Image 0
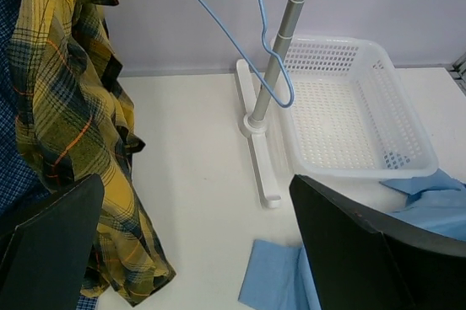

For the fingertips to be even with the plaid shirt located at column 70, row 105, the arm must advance 9 cm.
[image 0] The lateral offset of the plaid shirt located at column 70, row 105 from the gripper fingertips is 9 cm to the left.
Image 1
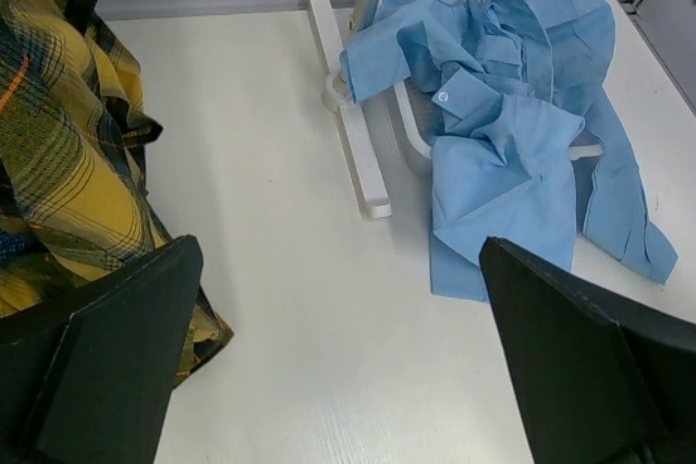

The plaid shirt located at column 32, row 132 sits 20 cm from the camera.
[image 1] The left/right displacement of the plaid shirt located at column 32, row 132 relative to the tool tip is 13 cm to the left.
